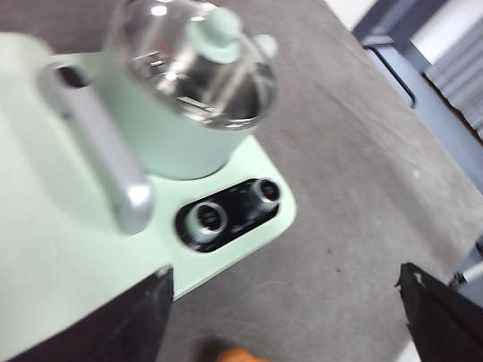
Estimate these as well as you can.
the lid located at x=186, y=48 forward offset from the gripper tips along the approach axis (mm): 268
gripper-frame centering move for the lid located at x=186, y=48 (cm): left: 8.8, up: 5.3
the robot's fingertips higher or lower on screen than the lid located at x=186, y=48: lower
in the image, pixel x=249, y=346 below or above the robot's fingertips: below
